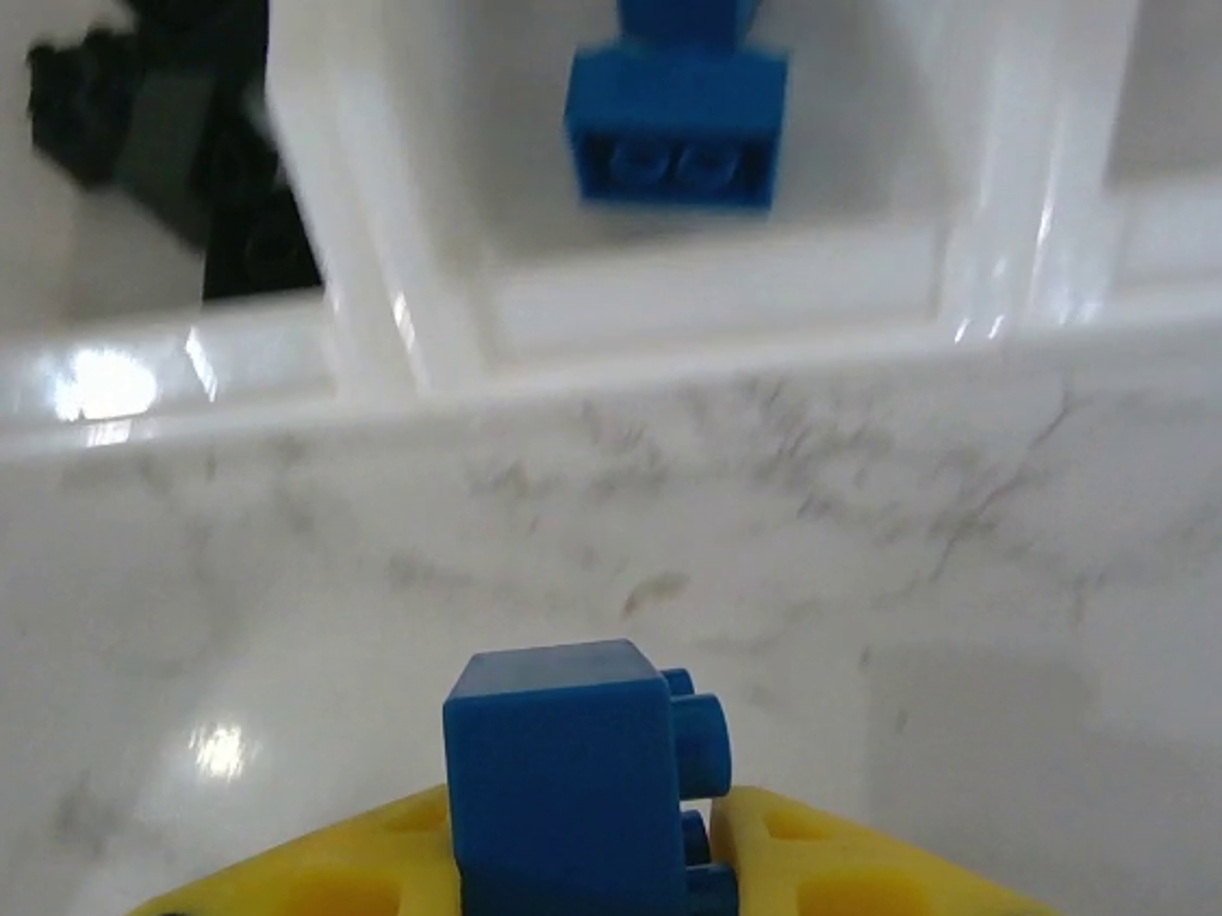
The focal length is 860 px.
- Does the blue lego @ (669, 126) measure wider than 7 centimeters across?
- No
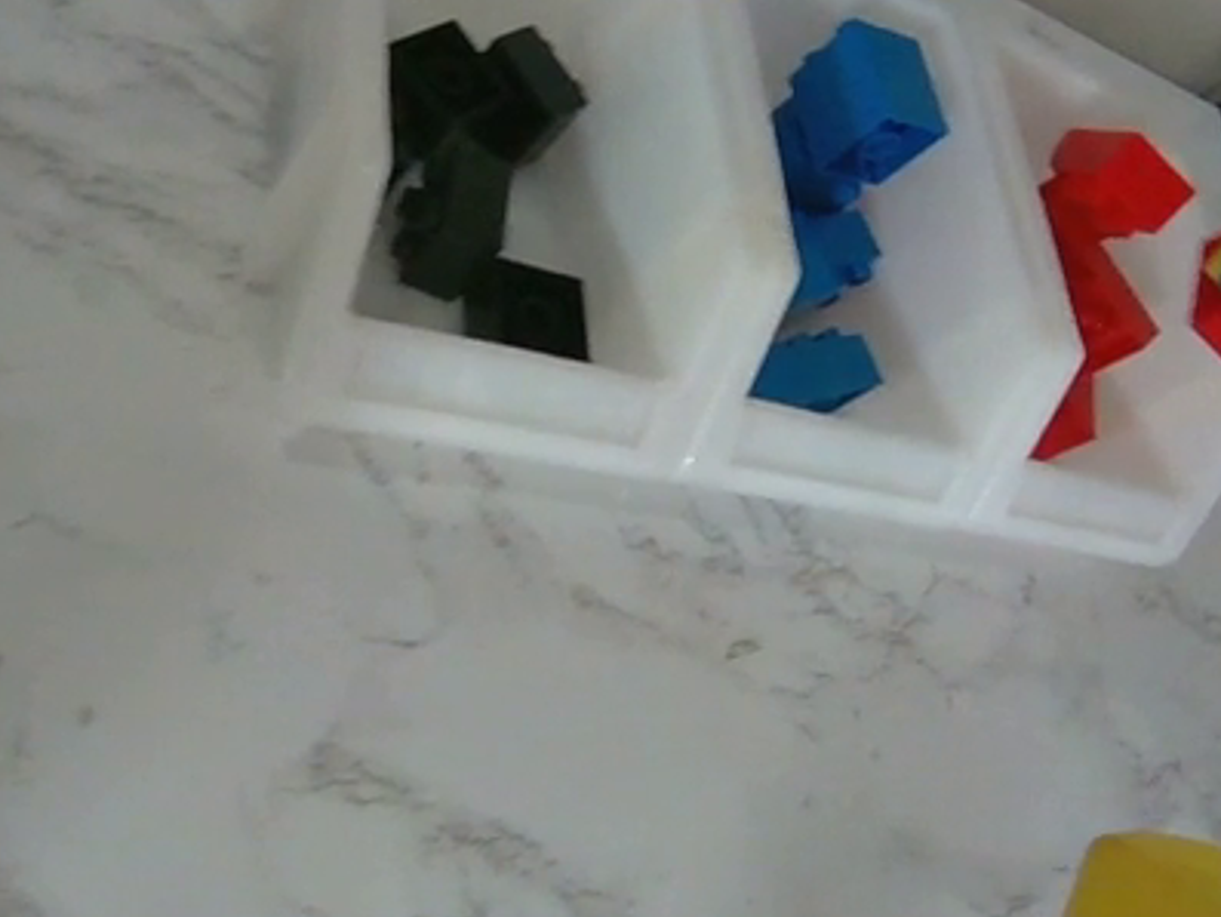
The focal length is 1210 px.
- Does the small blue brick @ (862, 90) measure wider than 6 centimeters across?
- No
